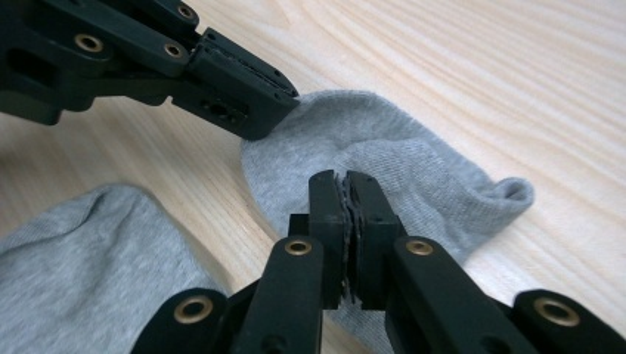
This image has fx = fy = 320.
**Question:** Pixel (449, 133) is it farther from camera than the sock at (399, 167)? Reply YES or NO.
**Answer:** YES.

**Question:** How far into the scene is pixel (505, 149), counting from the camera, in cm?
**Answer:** Depth: 14.2 centimetres.

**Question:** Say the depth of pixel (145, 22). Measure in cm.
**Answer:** Roughly 10.3 centimetres from the viewpoint.

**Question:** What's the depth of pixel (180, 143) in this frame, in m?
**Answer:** The camera is 0.150 metres from pixel (180, 143).

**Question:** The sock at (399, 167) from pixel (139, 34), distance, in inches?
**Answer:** The distance is about 3.4 inches.

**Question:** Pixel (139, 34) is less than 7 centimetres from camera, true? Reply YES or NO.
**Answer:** NO.

